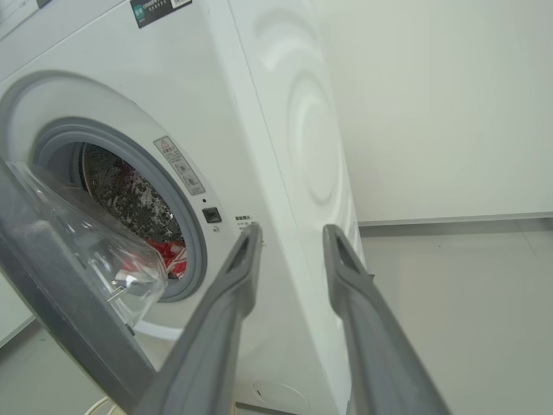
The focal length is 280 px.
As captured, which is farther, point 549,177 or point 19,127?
point 549,177

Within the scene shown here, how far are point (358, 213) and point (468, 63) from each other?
0.527 metres

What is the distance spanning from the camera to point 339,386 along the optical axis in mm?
504

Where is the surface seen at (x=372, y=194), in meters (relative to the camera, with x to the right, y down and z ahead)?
(0.329, -0.045, 0.978)

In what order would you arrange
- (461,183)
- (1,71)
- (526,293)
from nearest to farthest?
(1,71), (526,293), (461,183)

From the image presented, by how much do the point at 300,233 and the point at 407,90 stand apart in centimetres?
62.0

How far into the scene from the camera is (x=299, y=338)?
1.401ft

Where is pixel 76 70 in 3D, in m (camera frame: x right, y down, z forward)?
(-0.228, -0.156, 0.336)

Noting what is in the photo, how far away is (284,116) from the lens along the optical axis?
387mm

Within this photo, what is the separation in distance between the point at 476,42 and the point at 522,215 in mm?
534

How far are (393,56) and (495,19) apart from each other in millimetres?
231

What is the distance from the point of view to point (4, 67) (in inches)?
15.20

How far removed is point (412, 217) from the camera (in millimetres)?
973

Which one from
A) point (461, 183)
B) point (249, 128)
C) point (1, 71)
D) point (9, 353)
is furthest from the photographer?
point (9, 353)

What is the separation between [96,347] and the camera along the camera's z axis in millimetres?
224

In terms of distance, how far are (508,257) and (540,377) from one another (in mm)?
411

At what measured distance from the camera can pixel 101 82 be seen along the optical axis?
1.082 ft

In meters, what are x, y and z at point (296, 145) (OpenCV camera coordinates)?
(0.030, -0.090, 0.425)

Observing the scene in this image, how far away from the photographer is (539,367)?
20.62 inches

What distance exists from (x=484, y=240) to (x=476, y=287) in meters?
0.246

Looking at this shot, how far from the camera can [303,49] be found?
1.647 feet

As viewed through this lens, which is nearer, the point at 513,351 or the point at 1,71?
the point at 1,71

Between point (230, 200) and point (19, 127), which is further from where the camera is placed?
point (19, 127)
